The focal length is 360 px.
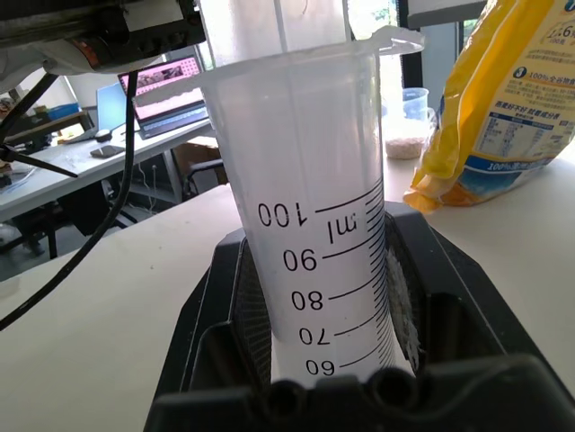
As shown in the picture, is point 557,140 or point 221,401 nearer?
point 221,401

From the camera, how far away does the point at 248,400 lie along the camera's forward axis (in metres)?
0.06

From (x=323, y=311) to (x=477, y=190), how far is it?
0.33 meters

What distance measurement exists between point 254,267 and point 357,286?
2.4 centimetres

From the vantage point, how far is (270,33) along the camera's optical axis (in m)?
0.06

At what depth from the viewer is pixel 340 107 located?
0.06m

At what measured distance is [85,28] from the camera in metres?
0.09

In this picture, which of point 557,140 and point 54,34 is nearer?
point 54,34

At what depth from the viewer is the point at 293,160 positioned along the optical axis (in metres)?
0.07

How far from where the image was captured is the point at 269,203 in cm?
6.9

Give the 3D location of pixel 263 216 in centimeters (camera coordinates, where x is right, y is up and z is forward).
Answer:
(-0.4, 0.0, 7.1)

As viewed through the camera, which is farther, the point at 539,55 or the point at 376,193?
the point at 539,55

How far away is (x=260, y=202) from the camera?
0.232 ft

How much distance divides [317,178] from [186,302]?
1.35 inches

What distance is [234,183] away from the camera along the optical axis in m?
0.07

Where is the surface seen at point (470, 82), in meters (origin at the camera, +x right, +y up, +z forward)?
(0.155, 0.111, 0.294)

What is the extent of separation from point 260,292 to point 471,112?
1.003 feet

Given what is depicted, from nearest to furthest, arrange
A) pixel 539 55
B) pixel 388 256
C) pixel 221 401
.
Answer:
pixel 221 401 → pixel 388 256 → pixel 539 55

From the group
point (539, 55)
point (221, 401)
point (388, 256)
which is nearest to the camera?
point (221, 401)

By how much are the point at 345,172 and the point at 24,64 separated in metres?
0.18

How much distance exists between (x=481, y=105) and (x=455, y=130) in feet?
0.10

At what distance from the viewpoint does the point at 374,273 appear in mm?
79

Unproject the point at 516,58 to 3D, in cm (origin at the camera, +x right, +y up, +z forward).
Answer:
(18.0, 12.1, 27.3)
